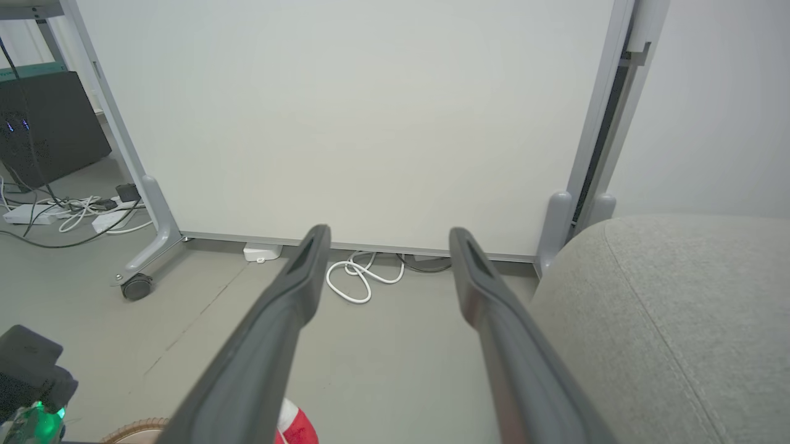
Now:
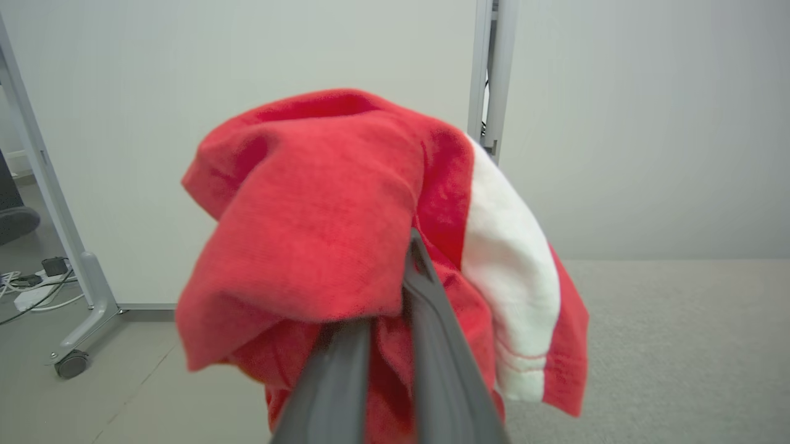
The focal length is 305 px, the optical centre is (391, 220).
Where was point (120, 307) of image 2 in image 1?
[183, 234]
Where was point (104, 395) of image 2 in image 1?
[165, 321]
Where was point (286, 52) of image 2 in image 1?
out of view
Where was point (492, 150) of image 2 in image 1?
[642, 57]
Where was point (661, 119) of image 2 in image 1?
out of view
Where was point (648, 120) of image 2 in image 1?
out of view
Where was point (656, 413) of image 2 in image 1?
out of view
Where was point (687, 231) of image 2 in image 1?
out of view
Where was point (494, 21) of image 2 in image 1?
out of view
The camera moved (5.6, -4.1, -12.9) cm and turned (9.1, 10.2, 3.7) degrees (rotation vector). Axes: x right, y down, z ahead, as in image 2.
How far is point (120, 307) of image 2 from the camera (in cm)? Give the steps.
Same point in image 1: (183, 234)
Lens distortion: too large to triangulate
Depth by eye ≈ 83.5 cm
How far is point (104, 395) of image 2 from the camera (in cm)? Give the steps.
Same point in image 1: (165, 321)
Lens distortion: too large to triangulate
Depth by eye ≈ 64.9 cm
